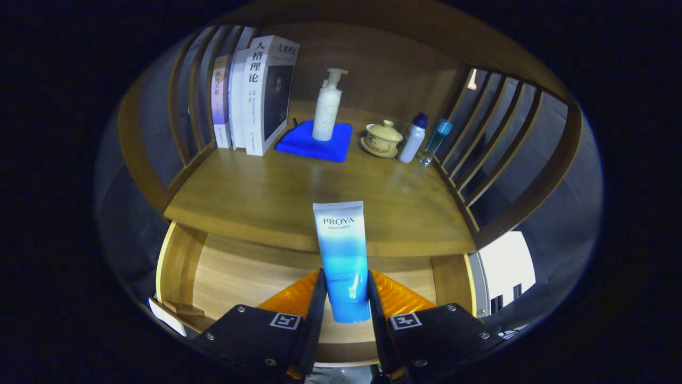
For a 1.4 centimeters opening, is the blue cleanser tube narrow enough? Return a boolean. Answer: False
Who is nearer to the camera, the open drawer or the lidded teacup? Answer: The open drawer
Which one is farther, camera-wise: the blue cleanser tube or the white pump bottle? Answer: The white pump bottle
